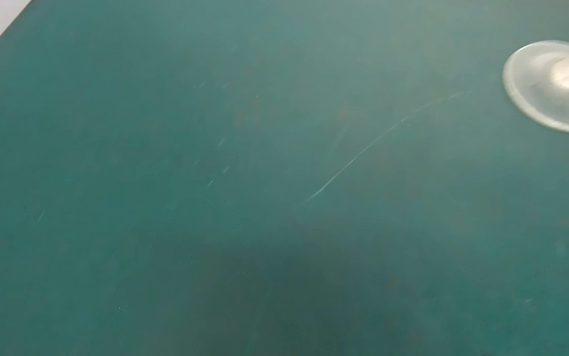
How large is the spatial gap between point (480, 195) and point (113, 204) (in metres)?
0.192

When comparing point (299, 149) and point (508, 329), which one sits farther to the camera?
point (299, 149)

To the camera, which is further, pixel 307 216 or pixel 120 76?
pixel 120 76

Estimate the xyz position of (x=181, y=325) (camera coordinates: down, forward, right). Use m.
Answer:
(0.061, 0.156, -0.045)

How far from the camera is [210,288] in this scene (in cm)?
16.3

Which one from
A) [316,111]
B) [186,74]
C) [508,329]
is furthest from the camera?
[186,74]

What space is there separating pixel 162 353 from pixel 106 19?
0.737ft

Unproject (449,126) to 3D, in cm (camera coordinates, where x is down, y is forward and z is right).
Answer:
(-2.8, 19.8, 9.6)

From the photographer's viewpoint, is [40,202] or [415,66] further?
[415,66]

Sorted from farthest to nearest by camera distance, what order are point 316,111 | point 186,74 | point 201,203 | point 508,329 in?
point 186,74, point 316,111, point 201,203, point 508,329

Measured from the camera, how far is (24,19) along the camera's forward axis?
27.0cm

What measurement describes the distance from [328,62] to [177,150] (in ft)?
0.360

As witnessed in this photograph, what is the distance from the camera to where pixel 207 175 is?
193mm

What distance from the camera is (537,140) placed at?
190 mm

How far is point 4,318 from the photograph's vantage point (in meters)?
0.164

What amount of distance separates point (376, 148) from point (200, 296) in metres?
0.117

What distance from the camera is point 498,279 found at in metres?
0.155

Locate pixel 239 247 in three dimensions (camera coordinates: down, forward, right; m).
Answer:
(0.032, 0.172, -0.021)

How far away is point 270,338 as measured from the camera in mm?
151

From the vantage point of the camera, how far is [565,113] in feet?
0.643

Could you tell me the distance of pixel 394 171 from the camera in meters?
0.187

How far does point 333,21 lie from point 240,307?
0.191m

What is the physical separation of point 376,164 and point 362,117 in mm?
32
